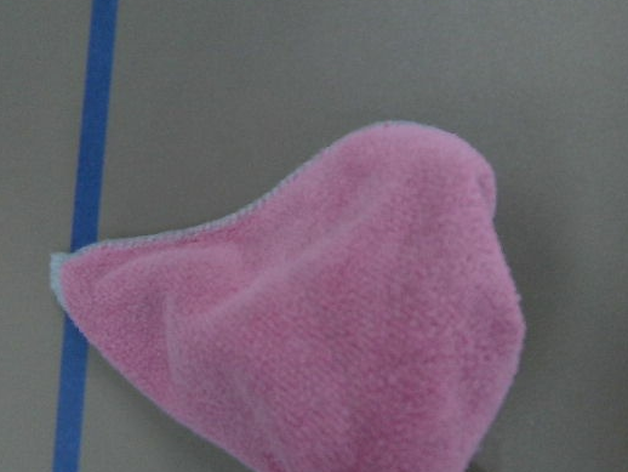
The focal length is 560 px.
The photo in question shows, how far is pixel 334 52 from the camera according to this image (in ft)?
0.69

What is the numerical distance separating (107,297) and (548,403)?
164mm

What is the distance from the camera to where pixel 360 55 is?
0.21 metres

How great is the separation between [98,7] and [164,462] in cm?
17.6

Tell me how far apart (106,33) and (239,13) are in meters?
0.05

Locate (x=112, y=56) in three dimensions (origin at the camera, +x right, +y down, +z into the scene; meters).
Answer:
(-0.078, -0.069, 0.216)

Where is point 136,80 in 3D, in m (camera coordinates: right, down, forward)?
(-0.068, -0.059, 0.215)

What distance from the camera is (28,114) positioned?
0.716ft

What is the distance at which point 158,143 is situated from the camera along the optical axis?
0.21 metres

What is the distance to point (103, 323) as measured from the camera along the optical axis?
201 mm

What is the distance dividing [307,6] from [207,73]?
1.78 inches

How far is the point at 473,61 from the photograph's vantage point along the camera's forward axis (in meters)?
0.21

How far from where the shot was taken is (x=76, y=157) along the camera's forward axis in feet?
0.71

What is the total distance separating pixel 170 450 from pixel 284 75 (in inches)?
5.81

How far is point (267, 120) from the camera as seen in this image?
212mm

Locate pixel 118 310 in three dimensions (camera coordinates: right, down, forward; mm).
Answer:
(-69, 26, 200)

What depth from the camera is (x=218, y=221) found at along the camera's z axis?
209 millimetres

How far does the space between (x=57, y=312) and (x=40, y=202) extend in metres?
0.04
